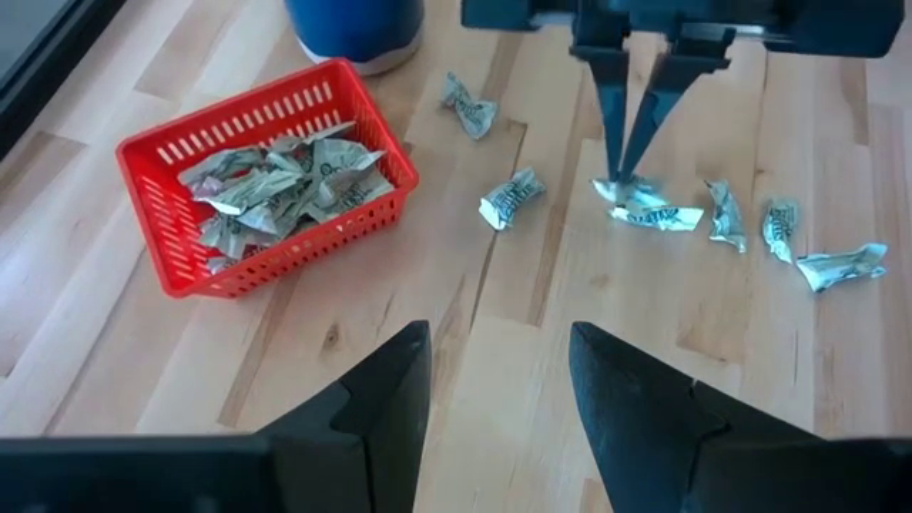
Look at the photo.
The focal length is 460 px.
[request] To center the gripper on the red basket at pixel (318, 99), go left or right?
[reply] Left
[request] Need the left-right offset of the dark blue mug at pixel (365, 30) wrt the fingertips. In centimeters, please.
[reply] 7.8 cm to the left
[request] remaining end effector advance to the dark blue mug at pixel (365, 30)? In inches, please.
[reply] 10.5 in
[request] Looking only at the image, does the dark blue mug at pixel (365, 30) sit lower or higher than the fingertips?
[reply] Higher
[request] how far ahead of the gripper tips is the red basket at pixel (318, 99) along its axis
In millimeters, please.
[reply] 240 mm
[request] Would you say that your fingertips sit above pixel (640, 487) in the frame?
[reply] Yes
